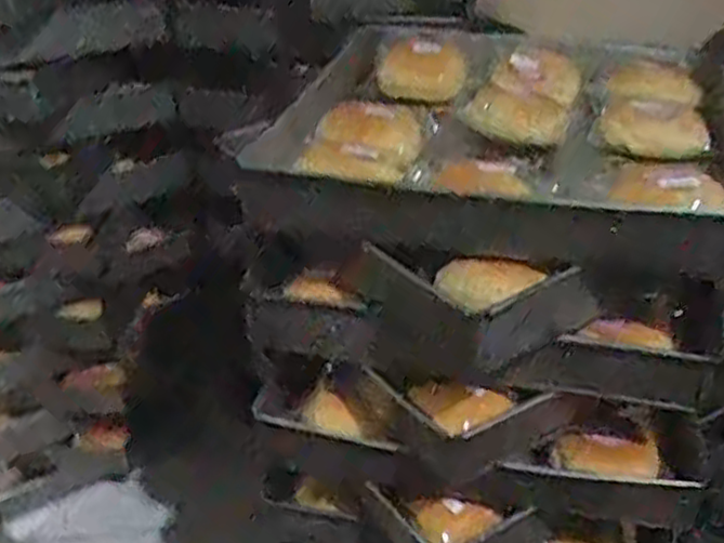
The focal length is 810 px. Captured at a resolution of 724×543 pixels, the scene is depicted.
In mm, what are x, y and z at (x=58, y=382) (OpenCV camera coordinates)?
(-459, 168, 1253)

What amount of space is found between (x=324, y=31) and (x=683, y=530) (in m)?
0.667

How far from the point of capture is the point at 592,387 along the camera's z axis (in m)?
0.654

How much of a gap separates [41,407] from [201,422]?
0.241 m

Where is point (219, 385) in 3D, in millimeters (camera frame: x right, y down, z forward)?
(-226, 181, 1296)

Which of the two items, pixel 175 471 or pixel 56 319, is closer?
pixel 56 319

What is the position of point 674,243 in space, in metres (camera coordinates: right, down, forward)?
(0.226, -0.020, 0.578)

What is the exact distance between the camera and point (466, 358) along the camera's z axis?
26.66 inches

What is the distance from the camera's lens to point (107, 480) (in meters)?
1.318

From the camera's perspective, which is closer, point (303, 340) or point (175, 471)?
point (303, 340)

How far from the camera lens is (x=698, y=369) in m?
0.613

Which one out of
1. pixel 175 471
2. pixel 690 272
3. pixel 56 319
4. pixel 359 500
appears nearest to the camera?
pixel 690 272

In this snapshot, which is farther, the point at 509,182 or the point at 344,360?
the point at 344,360

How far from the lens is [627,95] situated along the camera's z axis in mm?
806

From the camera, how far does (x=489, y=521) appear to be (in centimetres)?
74.2

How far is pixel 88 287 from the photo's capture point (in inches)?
46.86

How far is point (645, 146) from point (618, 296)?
185 mm

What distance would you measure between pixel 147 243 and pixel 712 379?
81.7 cm

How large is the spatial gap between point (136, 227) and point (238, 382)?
297 millimetres

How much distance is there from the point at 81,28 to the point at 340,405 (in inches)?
23.11

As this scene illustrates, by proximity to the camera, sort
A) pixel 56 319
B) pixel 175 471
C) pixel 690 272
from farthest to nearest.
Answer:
pixel 175 471, pixel 56 319, pixel 690 272

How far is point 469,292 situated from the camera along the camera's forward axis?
613 mm

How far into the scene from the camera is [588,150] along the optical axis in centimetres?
74.8
